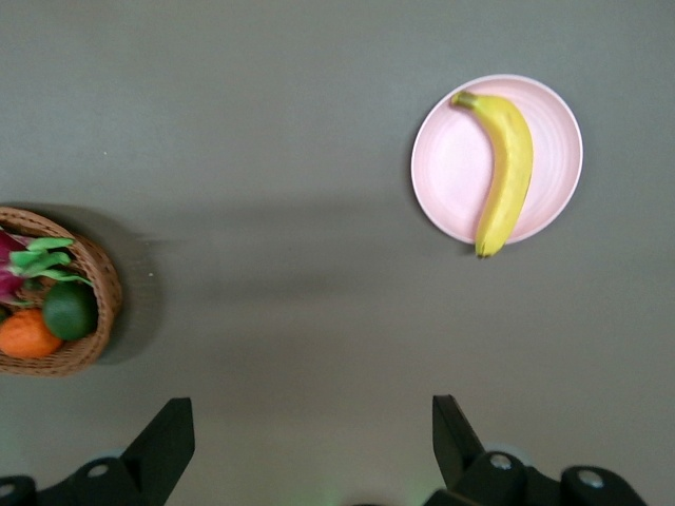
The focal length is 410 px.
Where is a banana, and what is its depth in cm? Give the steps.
Position in the image: (500, 118)
Opposite edges: (487, 95), (510, 233)
Apparent size = sqrt((510 - 487)^2 + (233 - 95)^2) = 140 px
Physical size: about 15.9 cm
Depth = focal length * physical size / apparent size = 410 * 15.9 / 140 = 46.6 cm
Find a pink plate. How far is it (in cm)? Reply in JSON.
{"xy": [454, 150], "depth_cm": 49.6}
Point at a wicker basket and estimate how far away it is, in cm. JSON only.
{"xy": [76, 355], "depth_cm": 56.5}
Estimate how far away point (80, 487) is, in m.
0.096
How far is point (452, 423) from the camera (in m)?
0.125
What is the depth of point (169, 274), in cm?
58.7
